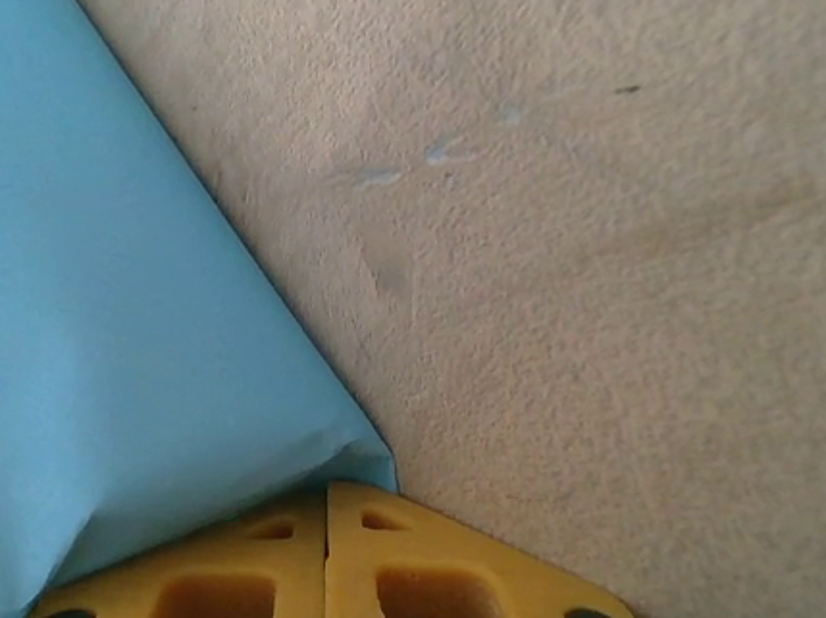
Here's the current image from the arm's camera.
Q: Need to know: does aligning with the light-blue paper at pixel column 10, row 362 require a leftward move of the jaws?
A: yes
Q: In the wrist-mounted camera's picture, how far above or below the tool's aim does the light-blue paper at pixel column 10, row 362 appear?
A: up: 34 mm
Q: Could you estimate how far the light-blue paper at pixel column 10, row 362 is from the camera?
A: ~67 mm
